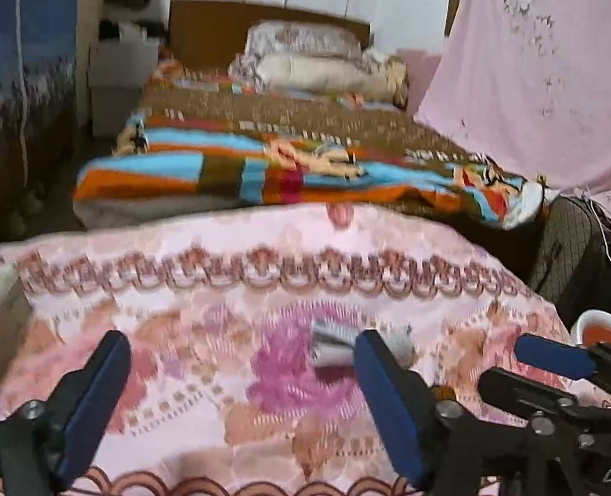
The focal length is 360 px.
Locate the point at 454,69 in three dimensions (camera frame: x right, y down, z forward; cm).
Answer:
(80.7, -89.1, 156.2)

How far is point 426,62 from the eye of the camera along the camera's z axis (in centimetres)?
183.2

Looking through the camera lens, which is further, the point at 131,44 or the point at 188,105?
the point at 131,44

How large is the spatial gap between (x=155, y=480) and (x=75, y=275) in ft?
0.57

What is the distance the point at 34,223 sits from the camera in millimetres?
955

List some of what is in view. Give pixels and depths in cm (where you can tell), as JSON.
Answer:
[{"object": "crumpled grey wrapper", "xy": [332, 348], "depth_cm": 18.4}, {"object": "striped blanket", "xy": [291, 167]}, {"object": "pink sheet", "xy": [581, 51]}, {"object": "pink flowered tablecloth", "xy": [221, 457], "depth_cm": 12.9}]

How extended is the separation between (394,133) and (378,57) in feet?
3.46

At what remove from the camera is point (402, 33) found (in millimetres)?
2025

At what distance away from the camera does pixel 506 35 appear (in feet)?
4.03

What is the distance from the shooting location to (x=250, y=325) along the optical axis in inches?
7.91

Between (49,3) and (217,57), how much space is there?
135.5cm

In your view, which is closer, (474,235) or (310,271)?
(310,271)

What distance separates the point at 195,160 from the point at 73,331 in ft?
1.40

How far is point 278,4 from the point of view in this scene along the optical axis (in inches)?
81.46

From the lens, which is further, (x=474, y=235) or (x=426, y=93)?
(x=426, y=93)

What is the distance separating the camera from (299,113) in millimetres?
1335

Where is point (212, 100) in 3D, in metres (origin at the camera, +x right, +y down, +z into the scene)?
(-0.361, -0.608, 1.334)

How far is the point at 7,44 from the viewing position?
615mm
